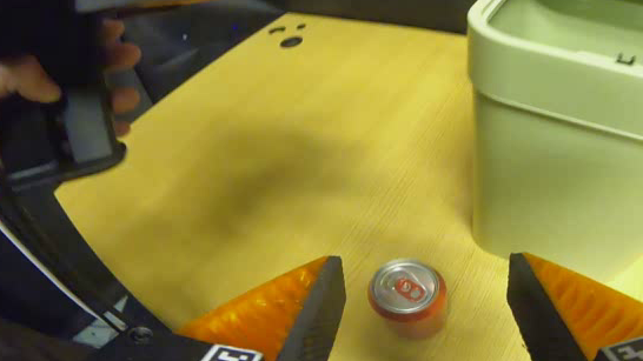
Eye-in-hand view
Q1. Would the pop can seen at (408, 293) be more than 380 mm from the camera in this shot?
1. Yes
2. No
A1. 2

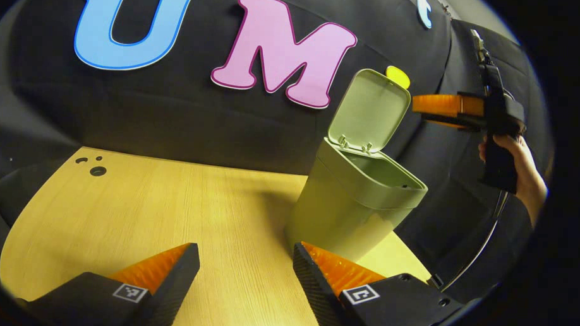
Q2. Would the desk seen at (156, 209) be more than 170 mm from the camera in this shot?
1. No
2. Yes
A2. 2

